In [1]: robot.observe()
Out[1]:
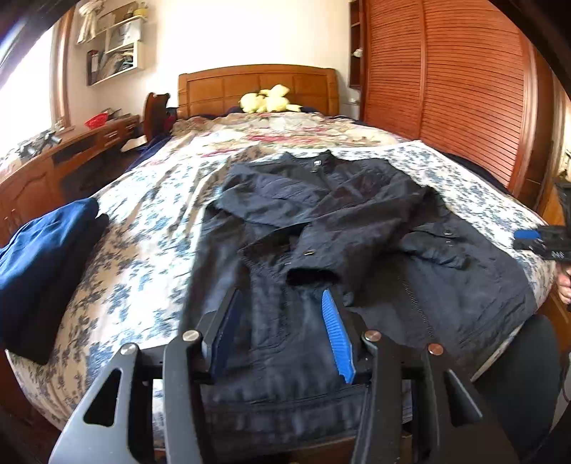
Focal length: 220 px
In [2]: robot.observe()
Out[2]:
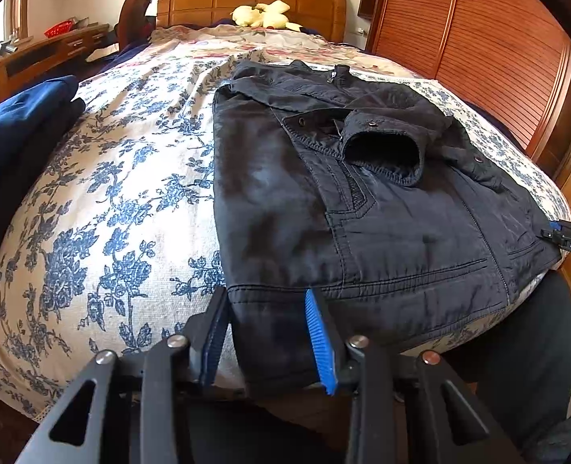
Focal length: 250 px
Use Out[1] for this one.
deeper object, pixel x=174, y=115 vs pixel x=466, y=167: Pixel x=174, y=115.
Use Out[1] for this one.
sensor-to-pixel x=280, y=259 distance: 278 mm.
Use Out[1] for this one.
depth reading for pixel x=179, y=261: 302 mm.
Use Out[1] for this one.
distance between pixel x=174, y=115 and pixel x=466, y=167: 2030 mm.
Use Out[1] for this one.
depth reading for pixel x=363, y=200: 412 mm.
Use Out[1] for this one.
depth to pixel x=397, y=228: 305 mm.
